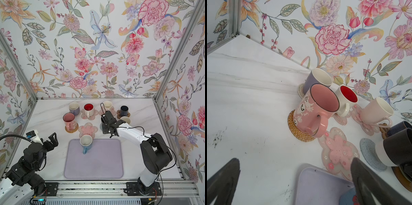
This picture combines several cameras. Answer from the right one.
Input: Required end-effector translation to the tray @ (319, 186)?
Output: right 2.3in, down 8.2in, forward 3.8in
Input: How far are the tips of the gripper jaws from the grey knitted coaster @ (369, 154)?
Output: ~16.6in
